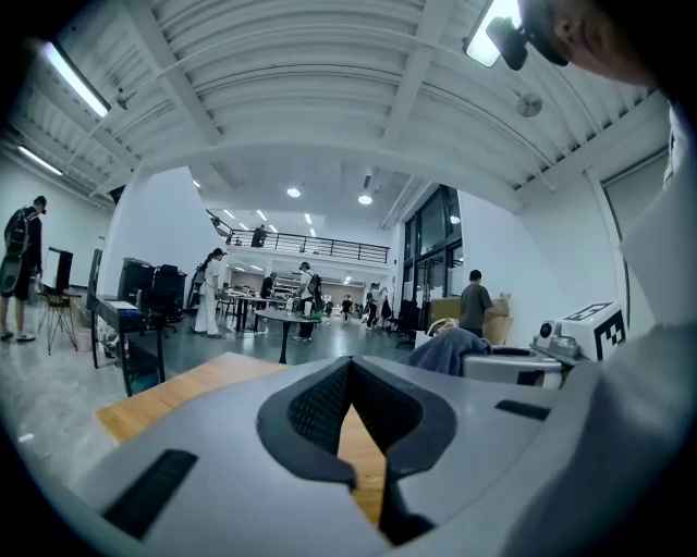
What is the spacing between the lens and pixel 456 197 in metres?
3.657

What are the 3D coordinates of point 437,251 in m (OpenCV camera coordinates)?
(2.415, -0.691, 4.132)

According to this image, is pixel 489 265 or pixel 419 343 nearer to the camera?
pixel 489 265

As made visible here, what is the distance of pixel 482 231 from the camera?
7.612ft

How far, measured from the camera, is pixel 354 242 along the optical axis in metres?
6.456

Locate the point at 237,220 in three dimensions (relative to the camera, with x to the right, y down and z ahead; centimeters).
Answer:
(-530.4, -273.7, 679.4)

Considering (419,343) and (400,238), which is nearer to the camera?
(419,343)

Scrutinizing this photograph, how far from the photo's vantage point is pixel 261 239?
643.9 cm

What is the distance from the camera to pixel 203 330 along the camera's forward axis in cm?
255.2

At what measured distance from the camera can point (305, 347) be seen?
9.950ft

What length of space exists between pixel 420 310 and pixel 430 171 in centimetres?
350.9

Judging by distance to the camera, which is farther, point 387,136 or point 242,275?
point 242,275

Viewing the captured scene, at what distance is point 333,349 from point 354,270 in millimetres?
3674

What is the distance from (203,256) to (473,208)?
6664 mm

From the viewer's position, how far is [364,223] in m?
6.481

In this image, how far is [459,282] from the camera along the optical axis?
10.899 ft

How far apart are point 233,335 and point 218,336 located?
1.047ft
